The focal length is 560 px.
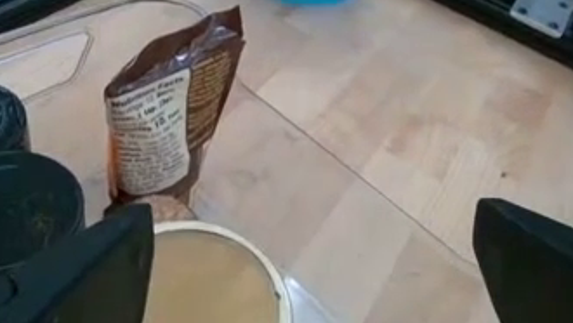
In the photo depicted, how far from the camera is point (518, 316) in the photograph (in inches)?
3.78

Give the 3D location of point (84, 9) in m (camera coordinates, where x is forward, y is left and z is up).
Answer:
(0.413, 0.154, 0.116)

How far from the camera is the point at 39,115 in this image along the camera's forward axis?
13.18 inches

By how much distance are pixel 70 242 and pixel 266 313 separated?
85mm

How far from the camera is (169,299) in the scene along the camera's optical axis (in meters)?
0.15

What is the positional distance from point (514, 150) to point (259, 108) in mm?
192

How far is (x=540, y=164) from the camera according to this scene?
419mm

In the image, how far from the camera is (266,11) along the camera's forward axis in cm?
47.1

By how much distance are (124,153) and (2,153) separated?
0.07 m

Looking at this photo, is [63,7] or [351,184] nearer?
[351,184]

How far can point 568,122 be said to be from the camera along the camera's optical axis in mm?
463

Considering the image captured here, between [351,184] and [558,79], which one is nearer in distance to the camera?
[351,184]

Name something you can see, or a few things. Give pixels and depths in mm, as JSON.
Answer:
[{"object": "pouch", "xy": [171, 115], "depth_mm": 238}, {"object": "tan-lidded jar", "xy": [204, 316], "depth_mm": 155}]

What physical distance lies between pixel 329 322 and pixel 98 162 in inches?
6.16

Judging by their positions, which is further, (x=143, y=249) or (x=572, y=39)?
(x=572, y=39)

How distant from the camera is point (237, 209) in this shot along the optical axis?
0.33 m

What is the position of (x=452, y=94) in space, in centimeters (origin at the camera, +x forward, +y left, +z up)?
(45.2, -13.1, 5.4)

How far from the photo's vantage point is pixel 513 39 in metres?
0.53
